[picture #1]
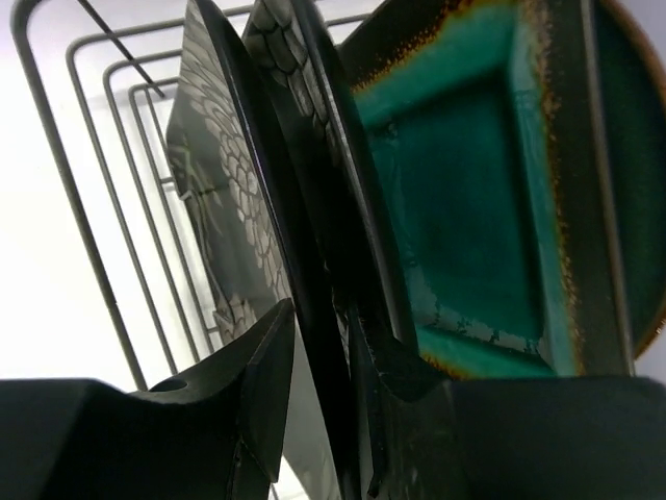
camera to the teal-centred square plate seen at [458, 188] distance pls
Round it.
18 cm
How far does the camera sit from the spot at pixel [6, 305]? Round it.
28 cm
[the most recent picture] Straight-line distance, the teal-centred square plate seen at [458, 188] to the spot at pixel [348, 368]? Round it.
10 cm
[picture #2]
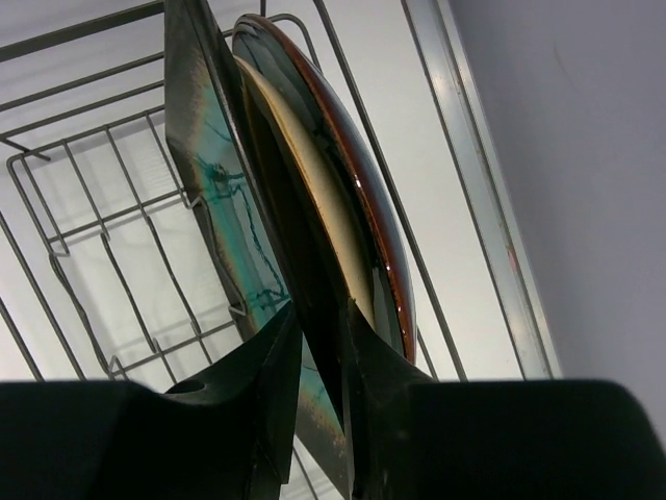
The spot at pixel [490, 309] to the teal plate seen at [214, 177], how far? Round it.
27 cm
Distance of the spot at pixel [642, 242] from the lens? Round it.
27 cm
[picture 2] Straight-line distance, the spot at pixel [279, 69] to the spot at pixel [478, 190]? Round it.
28 cm
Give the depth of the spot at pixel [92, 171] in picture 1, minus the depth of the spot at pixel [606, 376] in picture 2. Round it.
-7 cm
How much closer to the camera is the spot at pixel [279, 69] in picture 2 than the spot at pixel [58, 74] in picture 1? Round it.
14 cm
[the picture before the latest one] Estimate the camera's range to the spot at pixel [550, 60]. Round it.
12 cm
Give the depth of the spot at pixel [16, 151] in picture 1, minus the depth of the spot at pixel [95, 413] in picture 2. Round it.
24 cm
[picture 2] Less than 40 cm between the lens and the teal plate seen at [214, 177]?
yes
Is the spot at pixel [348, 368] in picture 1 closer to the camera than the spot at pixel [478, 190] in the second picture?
yes
